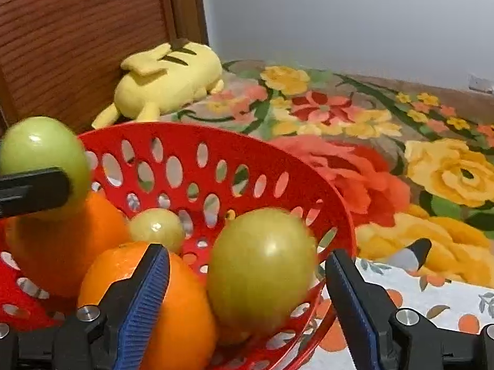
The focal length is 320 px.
Is it true that the green fruit located at (262,264) is closer to the camera than the yellow plush toy?
yes
Compared with the green fruit located at (262,264), which side edge of the frame is the yellow plush toy farther from, left or right?
right
For a time-of-flight sensor at the lens, would the yellow plush toy or the green fruit located at (262,264) return its echo later? Answer the yellow plush toy or the green fruit located at (262,264).
the yellow plush toy
Sorting by position in the frame with the lowest in the image listed first, which of the yellow plush toy or the green fruit located at (262,264) comes first?
the green fruit
Someone named the side of the yellow plush toy that the green fruit located at (262,264) is on and got it right. Which side did they name, right or left?
right
